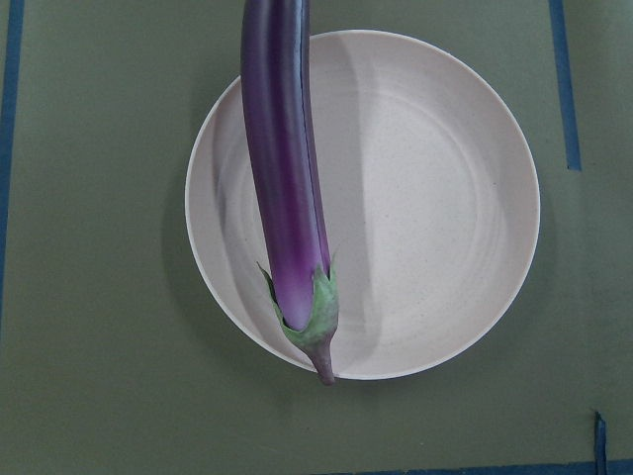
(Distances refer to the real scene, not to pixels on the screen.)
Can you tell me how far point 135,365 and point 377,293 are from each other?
0.546 feet

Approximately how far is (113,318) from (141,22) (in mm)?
213

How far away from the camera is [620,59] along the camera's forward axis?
1.130 feet

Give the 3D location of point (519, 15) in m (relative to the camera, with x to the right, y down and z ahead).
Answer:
(0.153, -0.170, 0.346)

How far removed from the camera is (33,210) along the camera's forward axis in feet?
1.029

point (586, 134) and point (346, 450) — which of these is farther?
point (586, 134)

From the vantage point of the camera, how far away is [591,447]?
0.306 metres

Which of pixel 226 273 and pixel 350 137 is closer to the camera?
pixel 226 273

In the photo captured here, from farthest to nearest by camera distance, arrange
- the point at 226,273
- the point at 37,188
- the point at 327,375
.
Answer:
1. the point at 37,188
2. the point at 226,273
3. the point at 327,375

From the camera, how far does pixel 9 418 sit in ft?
0.971

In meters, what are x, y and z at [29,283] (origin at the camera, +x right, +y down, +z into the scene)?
(-0.193, 0.029, 0.307)

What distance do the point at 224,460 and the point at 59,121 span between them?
0.257 meters

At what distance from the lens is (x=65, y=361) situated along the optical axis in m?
0.302

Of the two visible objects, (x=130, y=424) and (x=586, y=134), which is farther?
(x=586, y=134)

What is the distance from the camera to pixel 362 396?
1.002ft

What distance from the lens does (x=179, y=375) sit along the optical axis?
0.994 ft

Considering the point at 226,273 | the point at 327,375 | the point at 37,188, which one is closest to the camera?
the point at 327,375

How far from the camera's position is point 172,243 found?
314mm

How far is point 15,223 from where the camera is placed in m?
0.312

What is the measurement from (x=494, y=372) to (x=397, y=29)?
0.837 ft

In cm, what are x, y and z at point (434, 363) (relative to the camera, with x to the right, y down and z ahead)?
(7.1, 7.5, 27.9)

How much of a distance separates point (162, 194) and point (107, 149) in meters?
0.051

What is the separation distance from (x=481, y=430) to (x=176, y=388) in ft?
0.667
